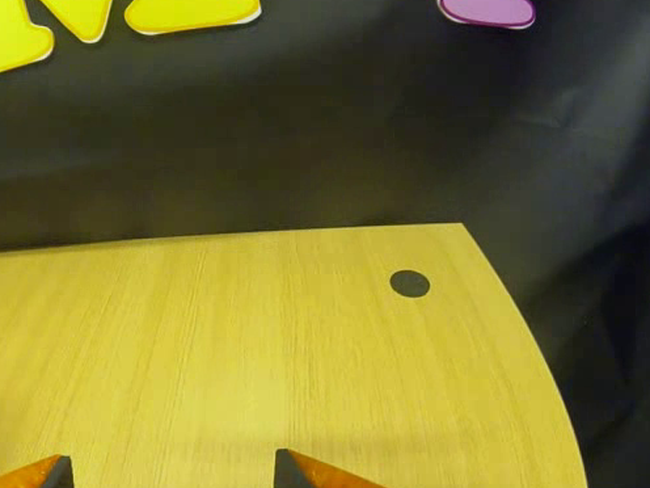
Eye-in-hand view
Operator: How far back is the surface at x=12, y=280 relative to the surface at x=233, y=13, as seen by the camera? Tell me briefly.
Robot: by 0.123 m
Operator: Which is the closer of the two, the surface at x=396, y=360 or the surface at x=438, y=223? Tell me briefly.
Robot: It looks like the surface at x=396, y=360 is nearer.
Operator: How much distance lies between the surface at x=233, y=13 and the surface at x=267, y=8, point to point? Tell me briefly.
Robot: ~0.039 m
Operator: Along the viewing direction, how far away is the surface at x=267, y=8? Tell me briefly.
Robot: About 0.406 m.
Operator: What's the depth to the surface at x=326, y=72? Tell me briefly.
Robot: 0.472 m from the camera.
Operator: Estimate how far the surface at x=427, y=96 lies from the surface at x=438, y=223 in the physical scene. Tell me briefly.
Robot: ~0.253 m
